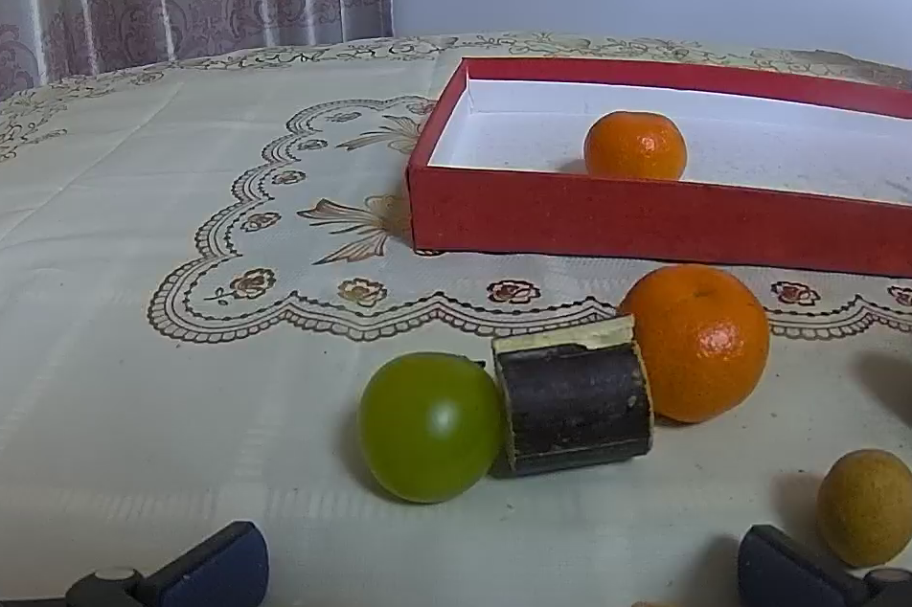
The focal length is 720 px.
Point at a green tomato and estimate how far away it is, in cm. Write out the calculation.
Pixel: (427, 425)
Edges: (430, 352), (430, 504)
Apparent span = 504 − 352 = 152 px
Actual span ≈ 3.4 cm
Distance = focal length × actual span ÷ apparent span = 720 × 3.4 ÷ 152 = 16.1 cm
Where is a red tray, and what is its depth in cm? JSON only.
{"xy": [716, 223], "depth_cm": 24.7}
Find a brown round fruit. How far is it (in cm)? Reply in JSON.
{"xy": [869, 505], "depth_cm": 13.7}
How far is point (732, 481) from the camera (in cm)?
17.0
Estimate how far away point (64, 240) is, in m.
0.283
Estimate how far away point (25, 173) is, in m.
0.363
